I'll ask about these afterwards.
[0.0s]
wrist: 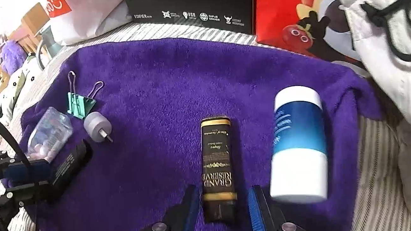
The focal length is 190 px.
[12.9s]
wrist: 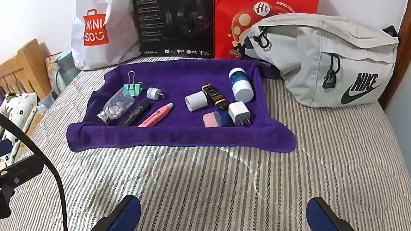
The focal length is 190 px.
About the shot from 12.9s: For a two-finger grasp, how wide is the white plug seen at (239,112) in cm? Maybe 3.1 centimetres.
